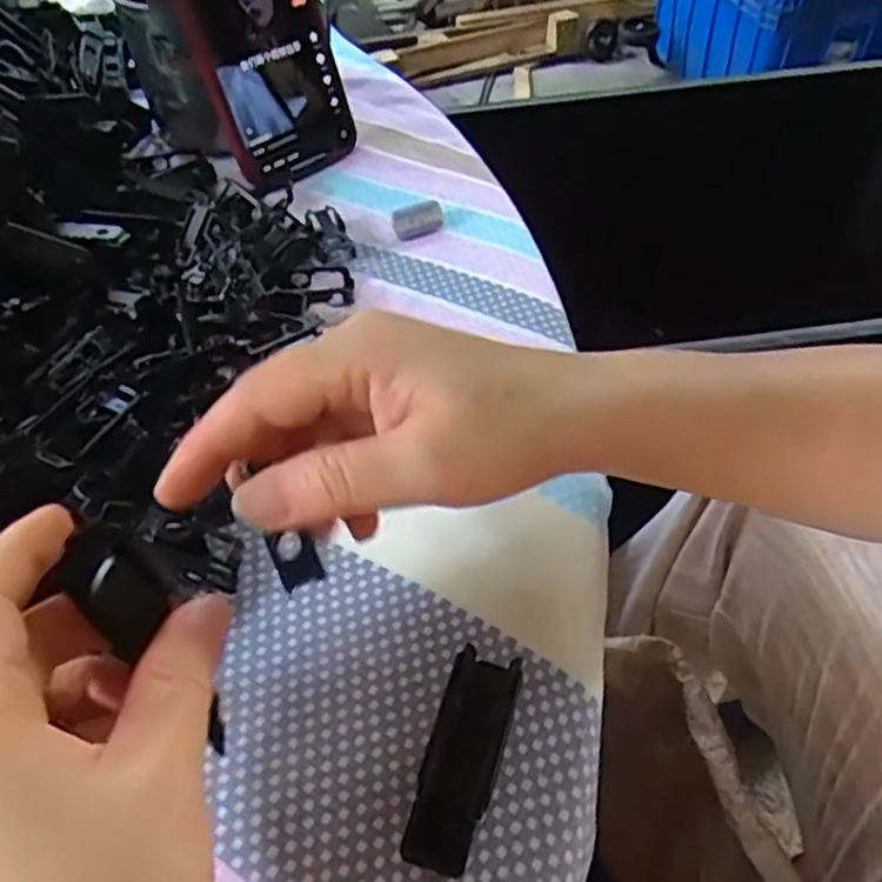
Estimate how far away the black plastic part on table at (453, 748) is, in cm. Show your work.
Edge pixels: (487, 661), (429, 870)
True size ≈ 6.6 cm
Size in the image = √((487 − 429)² + (870 − 661)²) = 217 px
Focal length ≈ 790 px
Distance from the camera = focal length × true size ÷ size in the image = 790 × 6.6 ÷ 217 = 24.0 cm
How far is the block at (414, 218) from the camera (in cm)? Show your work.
Edge pixels: (392, 228), (442, 213)
True size ≈ 2.7 cm
Size in the image = √((442 − 392)² + (228 − 213)²) = 52 px
Distance from the camera = focal length × true size ÷ size in the image = 790 × 2.7 ÷ 52 = 41.0 cm
